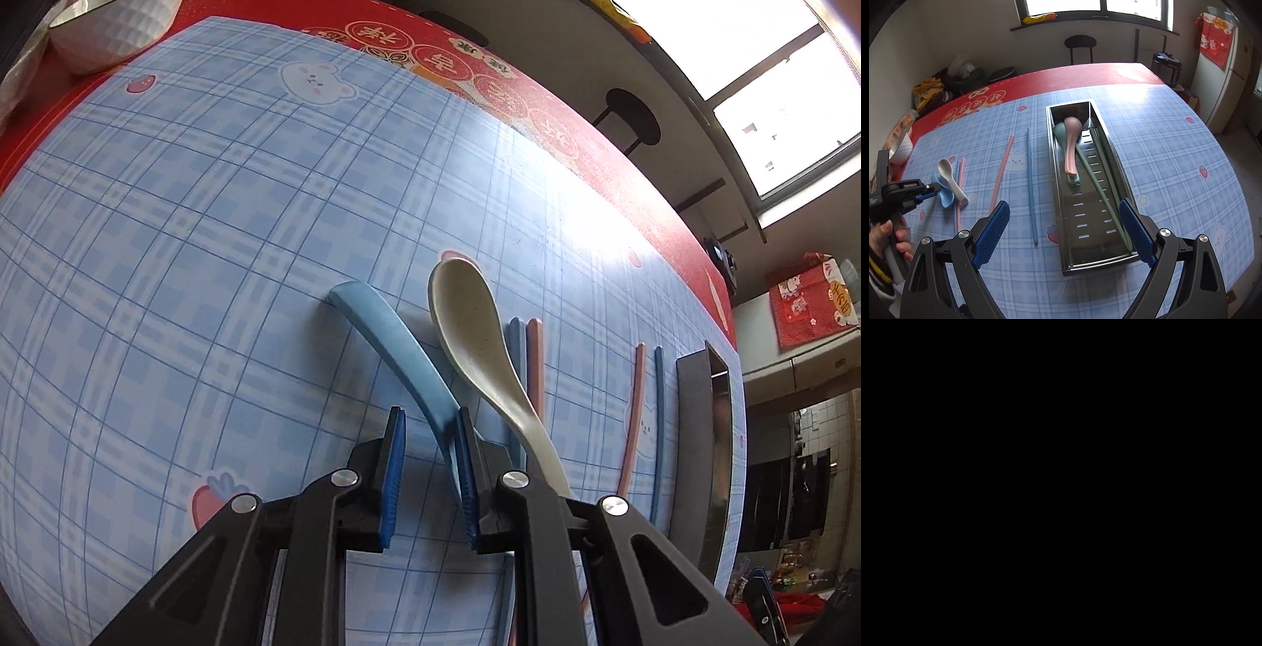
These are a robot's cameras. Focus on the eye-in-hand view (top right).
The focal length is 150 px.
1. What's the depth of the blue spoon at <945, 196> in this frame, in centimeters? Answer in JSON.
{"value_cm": 23.2}
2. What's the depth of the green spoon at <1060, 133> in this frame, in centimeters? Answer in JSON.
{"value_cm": 27.0}
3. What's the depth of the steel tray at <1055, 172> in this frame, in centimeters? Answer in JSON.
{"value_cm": 19.9}
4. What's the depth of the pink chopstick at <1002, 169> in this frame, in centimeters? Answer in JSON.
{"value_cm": 26.1}
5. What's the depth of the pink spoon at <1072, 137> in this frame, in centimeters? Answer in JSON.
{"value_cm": 26.0}
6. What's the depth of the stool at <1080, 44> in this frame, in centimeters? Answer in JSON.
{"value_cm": 88.9}
